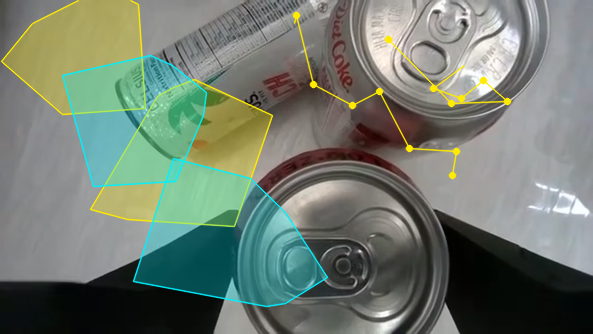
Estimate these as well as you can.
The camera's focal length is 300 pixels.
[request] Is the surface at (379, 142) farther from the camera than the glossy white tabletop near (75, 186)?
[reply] No.
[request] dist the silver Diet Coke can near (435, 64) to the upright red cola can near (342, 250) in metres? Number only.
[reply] 0.056
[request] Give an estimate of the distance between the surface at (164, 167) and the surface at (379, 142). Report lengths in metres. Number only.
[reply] 0.157
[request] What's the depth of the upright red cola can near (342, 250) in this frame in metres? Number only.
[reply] 0.079
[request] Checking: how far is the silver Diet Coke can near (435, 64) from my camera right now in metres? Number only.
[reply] 0.081
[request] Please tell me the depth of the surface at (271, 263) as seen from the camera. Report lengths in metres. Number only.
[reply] 0.079
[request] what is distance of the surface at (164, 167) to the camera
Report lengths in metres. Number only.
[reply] 0.203
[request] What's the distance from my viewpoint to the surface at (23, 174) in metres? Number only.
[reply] 0.203
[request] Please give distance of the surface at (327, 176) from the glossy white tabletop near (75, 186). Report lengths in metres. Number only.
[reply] 0.201
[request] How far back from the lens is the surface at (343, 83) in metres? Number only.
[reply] 0.092
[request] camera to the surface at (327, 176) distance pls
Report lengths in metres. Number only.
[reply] 0.081
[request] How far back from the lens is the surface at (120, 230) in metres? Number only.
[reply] 0.200
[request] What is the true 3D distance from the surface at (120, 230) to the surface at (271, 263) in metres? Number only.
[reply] 0.166
